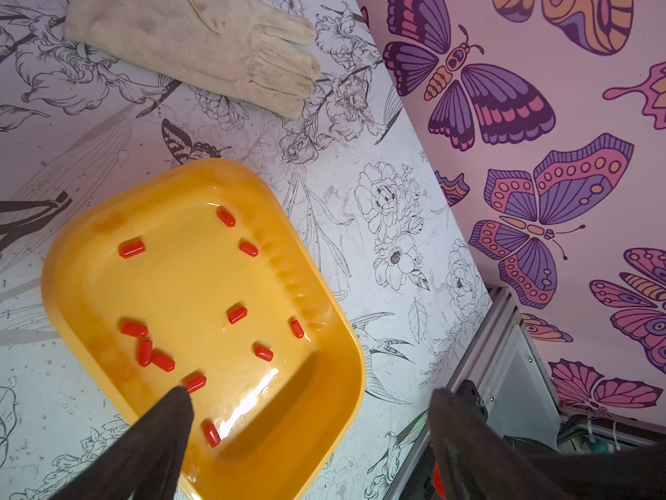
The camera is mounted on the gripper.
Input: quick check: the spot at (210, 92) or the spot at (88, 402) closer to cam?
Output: The spot at (88, 402)
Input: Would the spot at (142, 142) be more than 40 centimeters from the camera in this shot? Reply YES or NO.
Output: NO
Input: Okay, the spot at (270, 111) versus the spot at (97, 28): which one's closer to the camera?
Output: The spot at (97, 28)
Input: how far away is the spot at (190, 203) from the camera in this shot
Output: Approx. 25.3 centimeters
